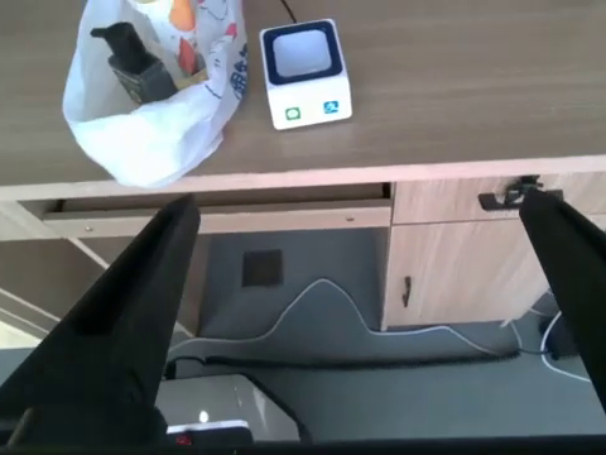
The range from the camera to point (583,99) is 0.462 metres.
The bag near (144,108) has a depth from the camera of 0.392 metres.
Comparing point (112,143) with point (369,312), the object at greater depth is point (369,312).
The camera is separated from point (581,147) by 0.429 metres.
